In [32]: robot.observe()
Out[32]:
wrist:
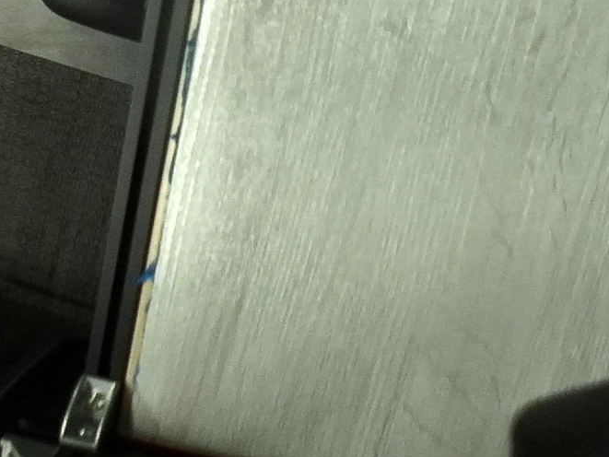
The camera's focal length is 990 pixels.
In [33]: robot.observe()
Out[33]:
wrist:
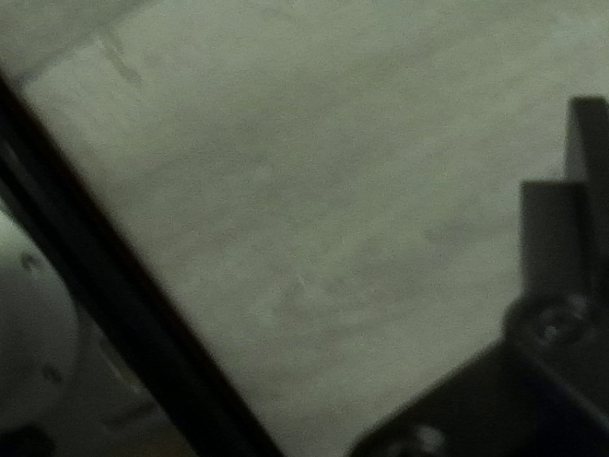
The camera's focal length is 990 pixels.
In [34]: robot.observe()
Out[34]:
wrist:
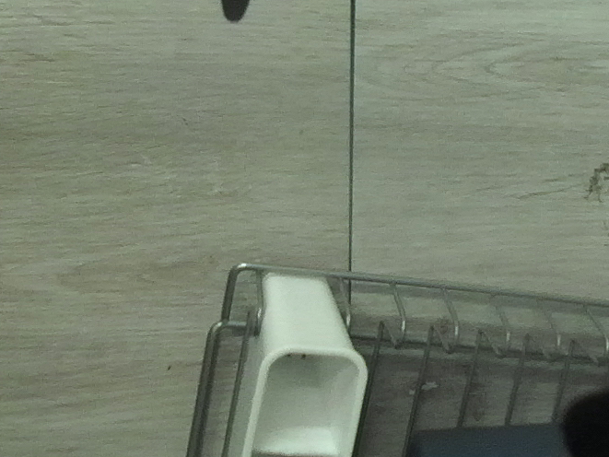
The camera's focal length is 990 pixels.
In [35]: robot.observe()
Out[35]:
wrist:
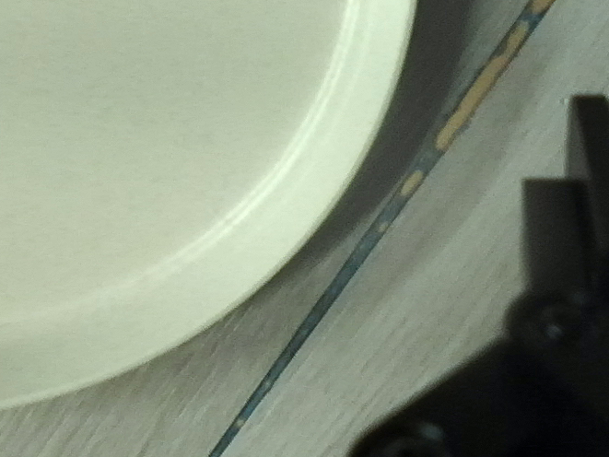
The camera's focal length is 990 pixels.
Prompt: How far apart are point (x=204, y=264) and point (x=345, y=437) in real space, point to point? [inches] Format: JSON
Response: {"result_in": 2.9}

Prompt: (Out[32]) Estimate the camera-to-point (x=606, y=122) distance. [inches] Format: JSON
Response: {"result_in": 17.6}

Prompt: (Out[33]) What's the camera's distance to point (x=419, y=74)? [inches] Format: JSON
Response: {"result_in": 14.7}

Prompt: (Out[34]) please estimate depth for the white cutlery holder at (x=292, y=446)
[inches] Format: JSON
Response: {"result_in": 17.2}

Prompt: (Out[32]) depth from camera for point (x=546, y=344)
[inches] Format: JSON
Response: {"result_in": 19.3}

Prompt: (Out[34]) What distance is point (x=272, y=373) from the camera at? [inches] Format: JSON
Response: {"result_in": 17.0}

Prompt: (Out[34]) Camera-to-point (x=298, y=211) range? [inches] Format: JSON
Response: {"result_in": 19.8}

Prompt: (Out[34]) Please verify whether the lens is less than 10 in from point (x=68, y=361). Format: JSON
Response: {"result": false}

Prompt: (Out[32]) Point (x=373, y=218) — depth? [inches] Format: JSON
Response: {"result_in": 19.1}

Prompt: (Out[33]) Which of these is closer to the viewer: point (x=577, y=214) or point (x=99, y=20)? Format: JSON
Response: {"result": "point (x=577, y=214)"}

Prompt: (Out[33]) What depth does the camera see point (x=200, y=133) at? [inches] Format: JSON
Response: {"result_in": 16.3}

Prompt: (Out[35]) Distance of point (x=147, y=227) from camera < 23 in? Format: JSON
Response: {"result": true}

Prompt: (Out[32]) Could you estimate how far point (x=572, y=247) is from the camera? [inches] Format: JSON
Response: {"result_in": 18.5}

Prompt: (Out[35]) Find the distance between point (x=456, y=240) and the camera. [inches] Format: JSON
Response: {"result_in": 11.6}

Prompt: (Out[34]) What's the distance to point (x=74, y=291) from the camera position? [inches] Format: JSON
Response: {"result_in": 20.0}

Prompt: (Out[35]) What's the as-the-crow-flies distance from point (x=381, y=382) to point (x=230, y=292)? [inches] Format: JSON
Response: {"result_in": 2.3}

